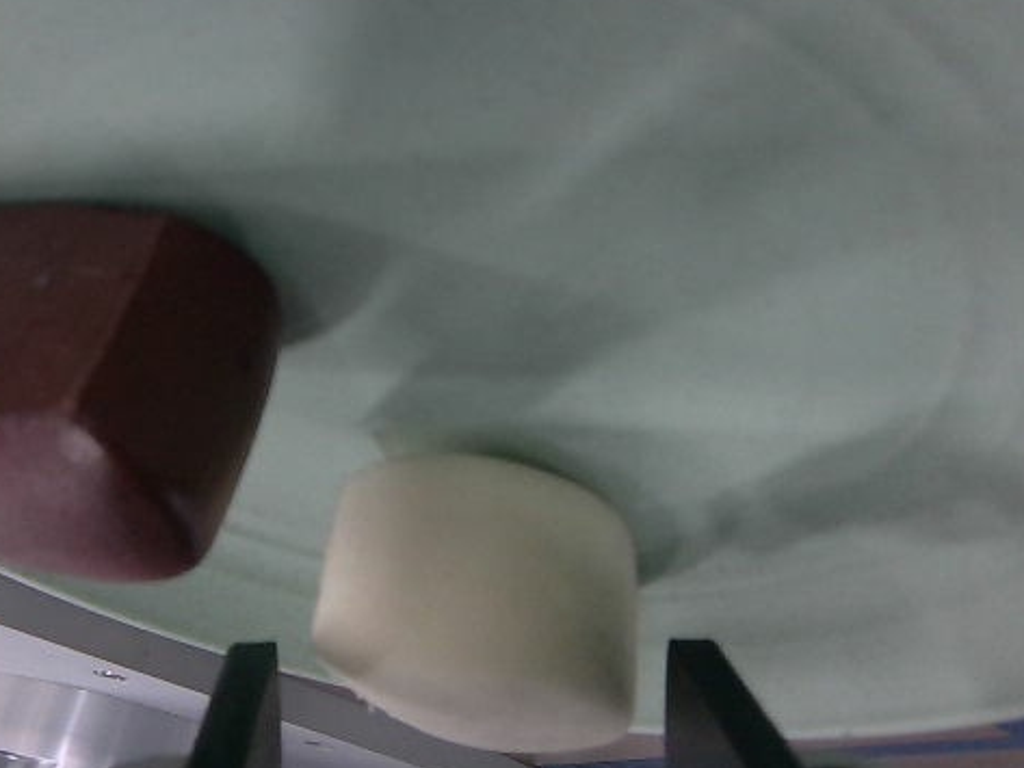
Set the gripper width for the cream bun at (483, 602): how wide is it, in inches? 2 in wide.
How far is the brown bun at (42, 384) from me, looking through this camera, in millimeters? The camera is 102 mm from the brown bun at (42, 384).
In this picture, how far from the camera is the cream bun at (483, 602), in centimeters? The cream bun at (483, 602) sits about 14 cm away.
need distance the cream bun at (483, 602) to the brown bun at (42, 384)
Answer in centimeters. Roughly 7 cm.
